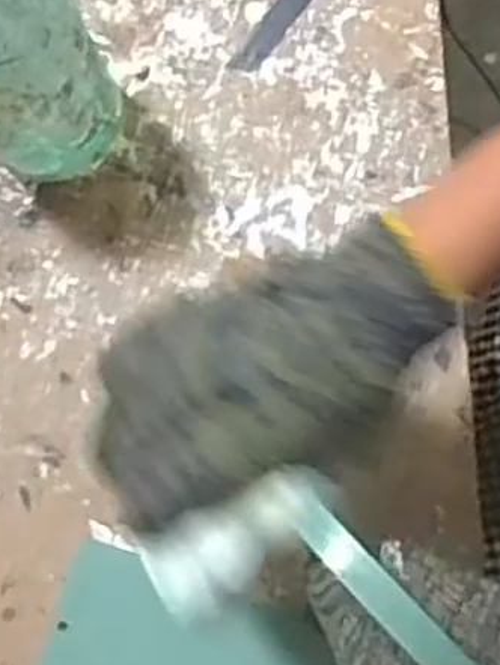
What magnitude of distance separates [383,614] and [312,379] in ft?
0.253

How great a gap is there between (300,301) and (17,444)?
0.250m

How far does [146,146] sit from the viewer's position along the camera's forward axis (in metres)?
0.549

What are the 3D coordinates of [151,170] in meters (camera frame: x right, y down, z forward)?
(-0.058, -0.096, 0.546)

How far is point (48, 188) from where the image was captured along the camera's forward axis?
549 mm

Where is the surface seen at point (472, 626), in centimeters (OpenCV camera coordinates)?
(7.7, 9.9, 33.4)

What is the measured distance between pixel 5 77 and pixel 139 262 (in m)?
0.151

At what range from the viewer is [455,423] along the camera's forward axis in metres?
0.507

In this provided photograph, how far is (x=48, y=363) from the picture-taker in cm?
53.2

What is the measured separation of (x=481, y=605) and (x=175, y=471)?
0.115m

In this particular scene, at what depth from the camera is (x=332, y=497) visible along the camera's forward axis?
1.094 feet

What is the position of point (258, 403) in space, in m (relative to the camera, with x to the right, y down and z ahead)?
(0.003, 0.023, 0.321)

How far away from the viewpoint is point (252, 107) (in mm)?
547

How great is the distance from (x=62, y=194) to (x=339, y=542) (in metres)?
0.305

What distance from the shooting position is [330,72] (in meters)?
0.546

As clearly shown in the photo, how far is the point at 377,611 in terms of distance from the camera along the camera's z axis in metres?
0.315

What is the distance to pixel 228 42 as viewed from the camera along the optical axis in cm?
55.6

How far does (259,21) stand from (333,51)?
5.0cm
